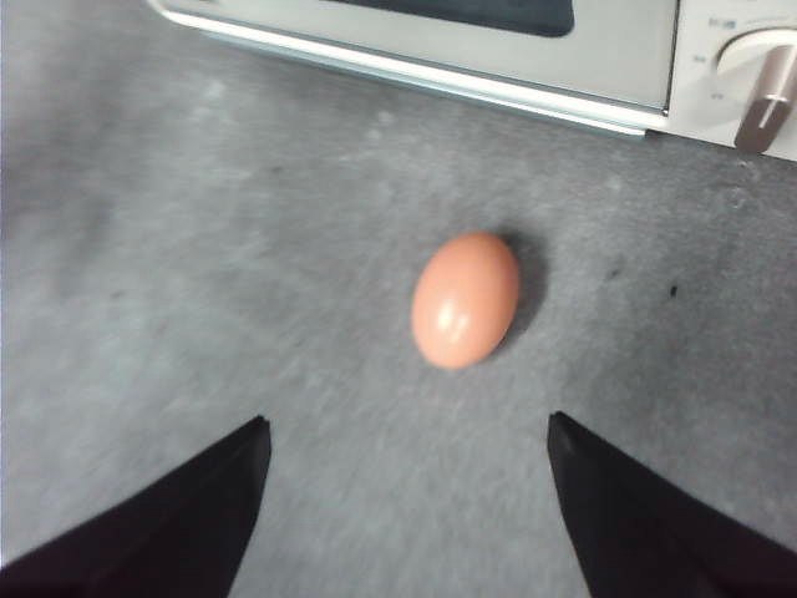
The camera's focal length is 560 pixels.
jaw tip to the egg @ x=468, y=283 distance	0.112 meters
